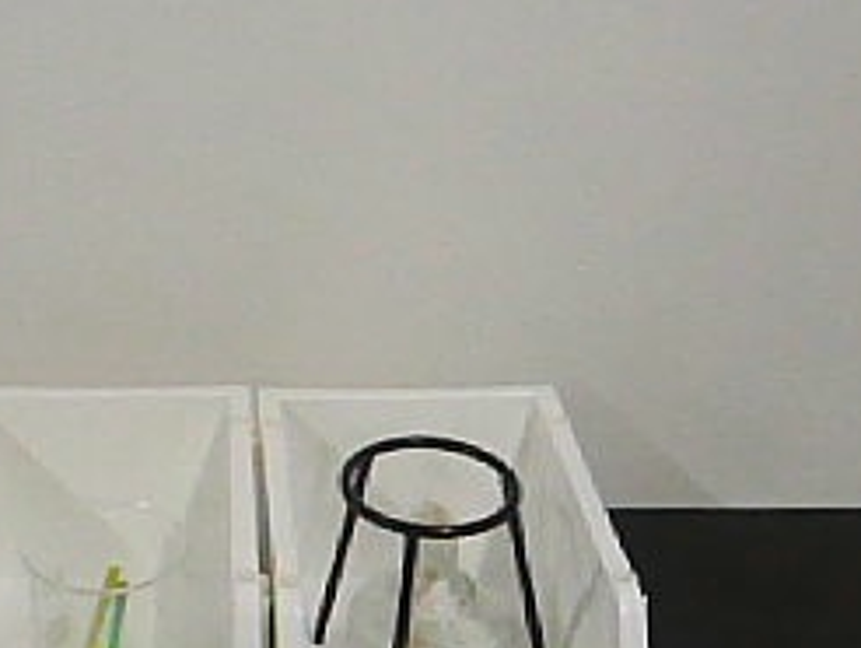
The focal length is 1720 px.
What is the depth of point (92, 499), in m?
0.899
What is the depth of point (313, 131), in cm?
89.5
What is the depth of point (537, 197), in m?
0.911
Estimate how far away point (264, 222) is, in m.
0.917
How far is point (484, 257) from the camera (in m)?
0.922
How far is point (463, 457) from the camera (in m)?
0.892
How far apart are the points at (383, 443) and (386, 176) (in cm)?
14.0
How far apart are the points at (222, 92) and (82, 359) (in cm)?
16.9
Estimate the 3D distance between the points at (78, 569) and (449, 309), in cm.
24.3
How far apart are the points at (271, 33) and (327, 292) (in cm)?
14.7
